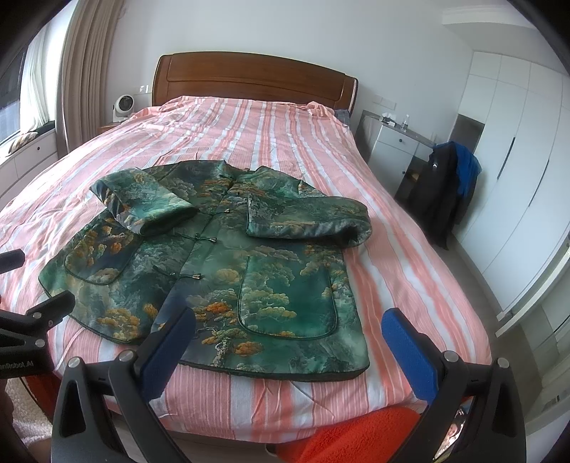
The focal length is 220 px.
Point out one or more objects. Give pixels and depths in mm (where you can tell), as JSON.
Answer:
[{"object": "white fan", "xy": [123, 105], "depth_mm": 1330}, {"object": "wooden headboard", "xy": [249, 82], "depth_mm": 1461}, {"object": "white dresser", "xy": [395, 150], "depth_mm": 1610}, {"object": "orange rug", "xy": [356, 438]}]

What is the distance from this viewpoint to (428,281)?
0.44 m

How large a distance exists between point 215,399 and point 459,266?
2.19 meters

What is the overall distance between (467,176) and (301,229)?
1809mm

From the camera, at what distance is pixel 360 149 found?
177.9cm

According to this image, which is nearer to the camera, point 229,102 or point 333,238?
point 333,238

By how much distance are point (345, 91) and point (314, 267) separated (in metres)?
1.93

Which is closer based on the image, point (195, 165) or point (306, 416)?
point (306, 416)

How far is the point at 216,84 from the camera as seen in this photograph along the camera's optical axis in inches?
56.53

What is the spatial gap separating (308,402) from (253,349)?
0.337 feet

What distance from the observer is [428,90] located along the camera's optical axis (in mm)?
1578

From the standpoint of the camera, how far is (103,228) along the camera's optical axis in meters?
0.30

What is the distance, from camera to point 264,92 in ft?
4.99

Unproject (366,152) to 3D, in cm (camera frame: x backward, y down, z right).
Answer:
(-168.2, -79.8, 67.6)

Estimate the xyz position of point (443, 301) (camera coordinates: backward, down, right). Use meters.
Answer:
(-0.396, 0.126, 0.353)

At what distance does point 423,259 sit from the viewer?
0.50m

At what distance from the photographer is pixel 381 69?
146.4cm

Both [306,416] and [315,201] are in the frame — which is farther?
[315,201]
